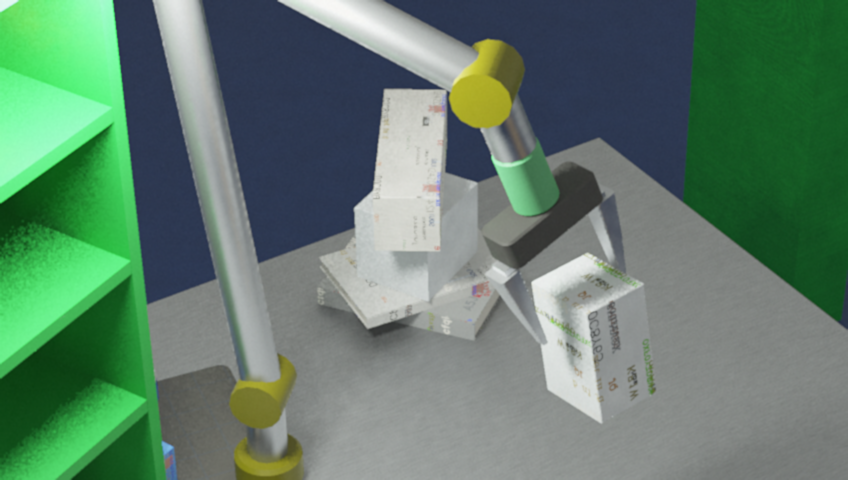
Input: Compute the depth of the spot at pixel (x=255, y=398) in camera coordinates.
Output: 2.04 m
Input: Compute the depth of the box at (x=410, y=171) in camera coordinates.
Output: 2.22 m
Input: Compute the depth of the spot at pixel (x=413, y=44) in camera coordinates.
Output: 1.75 m
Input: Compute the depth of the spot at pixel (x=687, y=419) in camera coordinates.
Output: 2.20 m
